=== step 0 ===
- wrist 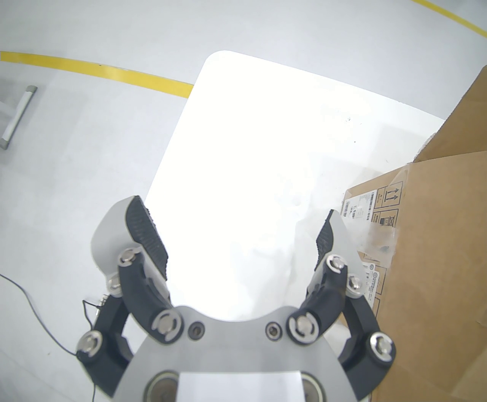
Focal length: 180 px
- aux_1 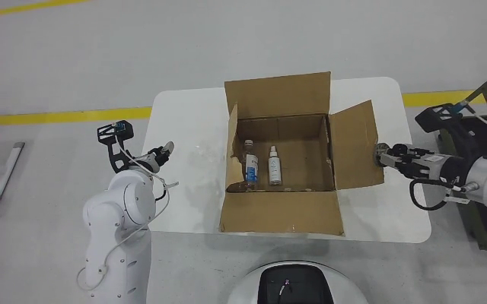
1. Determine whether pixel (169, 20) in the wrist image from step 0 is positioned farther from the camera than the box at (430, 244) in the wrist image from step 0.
Yes.
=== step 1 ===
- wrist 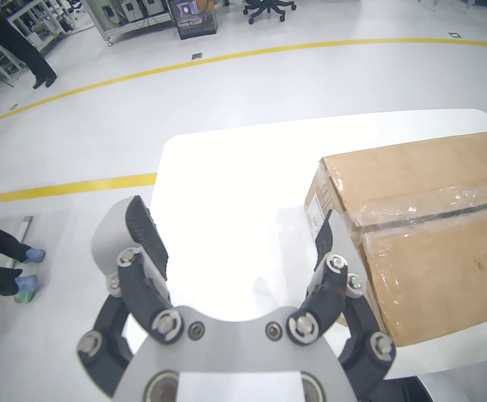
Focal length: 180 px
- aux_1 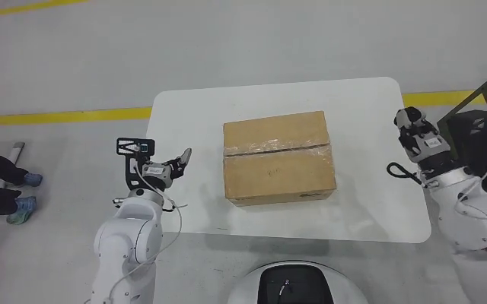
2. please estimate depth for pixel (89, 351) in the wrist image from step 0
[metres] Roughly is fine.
0.06
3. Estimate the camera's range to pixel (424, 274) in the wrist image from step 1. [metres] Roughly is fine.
0.18
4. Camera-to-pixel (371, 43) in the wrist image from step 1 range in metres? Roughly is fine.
1.67
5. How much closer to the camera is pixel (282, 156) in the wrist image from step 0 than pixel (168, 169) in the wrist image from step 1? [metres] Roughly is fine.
0.12
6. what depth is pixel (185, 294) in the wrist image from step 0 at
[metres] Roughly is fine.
0.36
